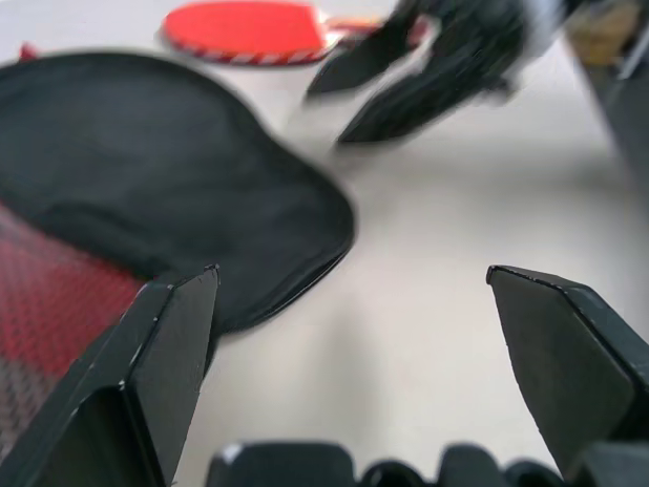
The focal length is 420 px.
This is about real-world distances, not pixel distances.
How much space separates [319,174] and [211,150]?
2.71 inches

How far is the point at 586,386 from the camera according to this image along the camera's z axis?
0.221 feet

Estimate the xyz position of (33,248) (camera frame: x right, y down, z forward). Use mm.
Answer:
(-138, 2, 192)

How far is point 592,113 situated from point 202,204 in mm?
319

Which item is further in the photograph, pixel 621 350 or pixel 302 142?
pixel 302 142

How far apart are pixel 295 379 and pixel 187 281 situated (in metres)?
0.091

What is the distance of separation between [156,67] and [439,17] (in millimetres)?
224

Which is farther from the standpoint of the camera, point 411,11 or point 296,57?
point 296,57

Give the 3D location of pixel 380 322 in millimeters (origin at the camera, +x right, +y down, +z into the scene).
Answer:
(24, 34, 179)

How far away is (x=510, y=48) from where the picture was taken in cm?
18.9

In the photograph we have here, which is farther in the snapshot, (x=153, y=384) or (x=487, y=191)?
(x=487, y=191)

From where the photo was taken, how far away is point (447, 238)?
217mm

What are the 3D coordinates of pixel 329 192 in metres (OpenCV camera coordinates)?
(0.003, -0.029, 0.233)

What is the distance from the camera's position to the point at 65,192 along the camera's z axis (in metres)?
0.214

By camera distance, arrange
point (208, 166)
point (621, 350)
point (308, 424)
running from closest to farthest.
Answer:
1. point (621, 350)
2. point (308, 424)
3. point (208, 166)

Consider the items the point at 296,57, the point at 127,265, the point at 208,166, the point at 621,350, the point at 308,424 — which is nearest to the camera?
the point at 621,350

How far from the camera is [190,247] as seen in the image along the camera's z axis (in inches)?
7.82

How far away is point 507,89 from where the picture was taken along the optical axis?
197 millimetres

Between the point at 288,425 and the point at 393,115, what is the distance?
0.440 ft

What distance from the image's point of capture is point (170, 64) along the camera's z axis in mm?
324

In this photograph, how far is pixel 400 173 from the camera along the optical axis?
25.3 centimetres

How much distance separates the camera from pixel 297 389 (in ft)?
0.510
